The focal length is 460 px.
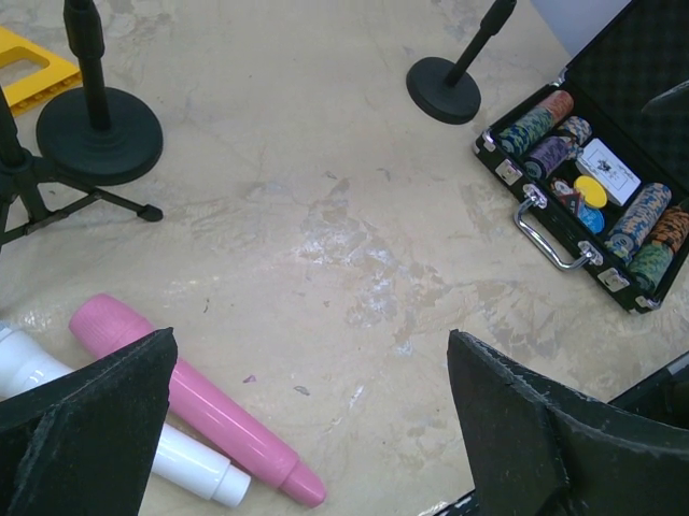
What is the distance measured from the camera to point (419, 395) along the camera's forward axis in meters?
0.442

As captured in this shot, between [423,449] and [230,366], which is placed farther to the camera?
[423,449]

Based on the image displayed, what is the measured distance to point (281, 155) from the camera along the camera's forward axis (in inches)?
20.02

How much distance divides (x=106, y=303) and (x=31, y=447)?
29.8 cm

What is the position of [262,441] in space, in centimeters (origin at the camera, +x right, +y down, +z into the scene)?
(-6.3, 14.0, 35.0)

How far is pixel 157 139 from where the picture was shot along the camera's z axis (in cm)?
45.1

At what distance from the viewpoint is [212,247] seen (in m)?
0.435

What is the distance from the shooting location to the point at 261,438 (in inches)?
13.81

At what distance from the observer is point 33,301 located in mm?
364

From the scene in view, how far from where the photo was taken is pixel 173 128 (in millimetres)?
477

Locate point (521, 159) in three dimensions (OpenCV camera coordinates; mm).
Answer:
(224, -125, 589)

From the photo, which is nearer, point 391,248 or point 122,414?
point 122,414

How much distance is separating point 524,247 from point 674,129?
0.300 m

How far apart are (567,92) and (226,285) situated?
56.9 cm

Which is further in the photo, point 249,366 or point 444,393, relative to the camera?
point 444,393

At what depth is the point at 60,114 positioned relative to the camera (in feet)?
1.390

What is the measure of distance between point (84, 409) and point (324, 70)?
0.568 m
